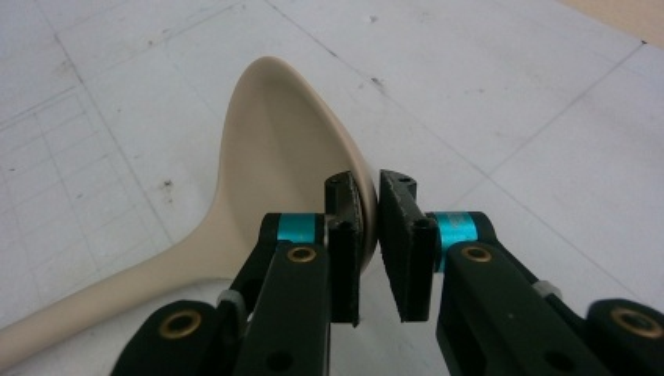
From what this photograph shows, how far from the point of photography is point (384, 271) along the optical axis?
128 millimetres

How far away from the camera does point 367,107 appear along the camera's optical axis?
0.173 m

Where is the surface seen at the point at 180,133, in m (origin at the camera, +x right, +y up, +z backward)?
(-0.078, 0.028, -0.176)

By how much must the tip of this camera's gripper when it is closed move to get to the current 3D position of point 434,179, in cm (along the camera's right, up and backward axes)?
(3.6, 1.2, -3.6)

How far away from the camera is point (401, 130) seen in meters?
0.164

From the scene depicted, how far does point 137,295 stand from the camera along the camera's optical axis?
0.129m

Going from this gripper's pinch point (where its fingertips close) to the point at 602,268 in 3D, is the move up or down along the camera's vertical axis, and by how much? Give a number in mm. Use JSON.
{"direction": "down", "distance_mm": 21}

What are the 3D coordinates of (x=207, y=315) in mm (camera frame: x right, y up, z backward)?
(-21, -21, -56)

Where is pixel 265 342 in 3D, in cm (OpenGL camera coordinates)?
(-0.9, -2.2, -4.8)

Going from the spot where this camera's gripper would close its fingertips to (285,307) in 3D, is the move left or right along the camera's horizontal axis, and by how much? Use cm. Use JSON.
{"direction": "left", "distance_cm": 1.6}

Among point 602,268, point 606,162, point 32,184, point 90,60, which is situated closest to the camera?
point 602,268

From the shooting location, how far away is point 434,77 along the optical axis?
180 millimetres

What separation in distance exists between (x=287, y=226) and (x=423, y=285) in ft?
0.115

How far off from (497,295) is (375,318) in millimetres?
71

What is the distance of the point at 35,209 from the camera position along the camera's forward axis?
0.160 m

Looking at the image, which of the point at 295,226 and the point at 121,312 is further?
the point at 121,312

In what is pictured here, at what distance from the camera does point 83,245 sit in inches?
5.82

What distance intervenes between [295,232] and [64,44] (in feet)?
0.805

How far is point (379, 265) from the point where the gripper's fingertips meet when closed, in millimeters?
25

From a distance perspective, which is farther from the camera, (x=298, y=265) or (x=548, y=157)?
(x=548, y=157)

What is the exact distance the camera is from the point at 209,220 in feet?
0.467

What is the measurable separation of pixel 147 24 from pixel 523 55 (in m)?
0.237

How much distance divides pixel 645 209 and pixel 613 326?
114 millimetres

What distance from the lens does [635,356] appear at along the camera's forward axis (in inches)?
1.89

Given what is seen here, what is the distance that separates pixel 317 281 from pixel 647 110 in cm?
18.4

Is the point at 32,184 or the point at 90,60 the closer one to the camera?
the point at 32,184

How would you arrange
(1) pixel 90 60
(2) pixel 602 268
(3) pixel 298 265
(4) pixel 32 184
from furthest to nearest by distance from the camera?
(1) pixel 90 60 → (4) pixel 32 184 → (2) pixel 602 268 → (3) pixel 298 265
